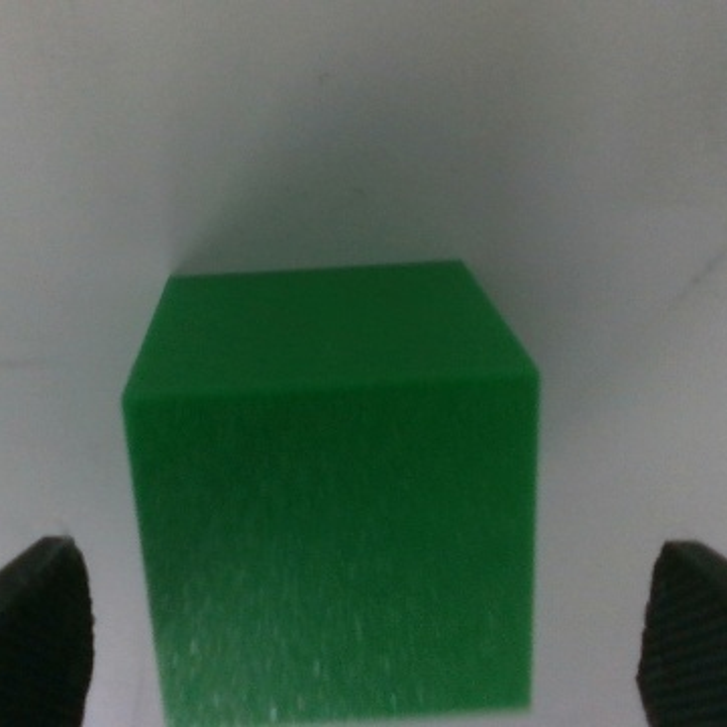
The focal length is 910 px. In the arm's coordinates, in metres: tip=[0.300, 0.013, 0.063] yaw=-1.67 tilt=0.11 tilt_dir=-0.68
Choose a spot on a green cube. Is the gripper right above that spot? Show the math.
Green cube: pixel (332, 485)
Going straight down, the gripper lands at: (364, 614)
Error right in the image ≈ -0.004 m
Error up in the image ≈ 0.022 m
Image right, in the arm's axes = (cos(yaw), sin(yaw)) = (cos(-1.67), sin(-1.67)) = (-0.099, -0.995)
Image up, in the arm's axes = (-sin(yaw), cos(yaw)) = (0.995, -0.099)
Move = error right × image right + error up × image up = -0.004 × (-0.099, -0.995) + 0.022 × (0.995, -0.099) = (0.022, 0.002) m
Goal = tip + move = (0.300, 0.013) + (0.022, 0.002) = (0.322, 0.015) m
Distance to move = √(0.022² + 0.002²) = 0.022 m
Lined up (within 0.02 m)? 0.022 ≥ 0.02, so no
